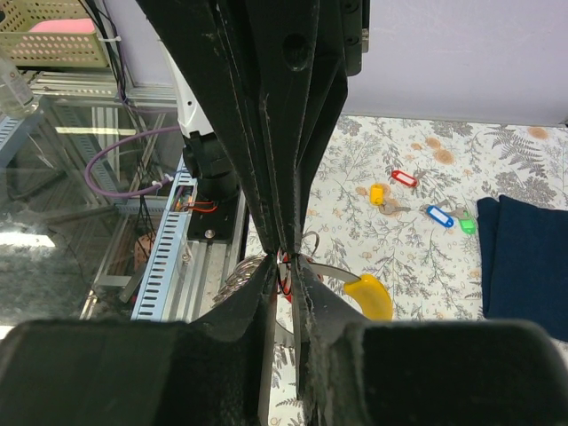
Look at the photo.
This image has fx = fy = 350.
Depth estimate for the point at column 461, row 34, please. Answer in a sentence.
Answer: From the viewpoint of this photo, the point at column 461, row 34 is 25.9 inches away.
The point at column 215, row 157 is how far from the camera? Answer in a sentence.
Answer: The image puts the point at column 215, row 157 at a depth of 18.4 inches.
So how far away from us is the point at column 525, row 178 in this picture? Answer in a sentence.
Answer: Measured from the camera, the point at column 525, row 178 is 25.2 inches away.
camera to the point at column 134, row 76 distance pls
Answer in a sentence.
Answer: The point at column 134, row 76 lies at roughly 29.6 inches from the camera.
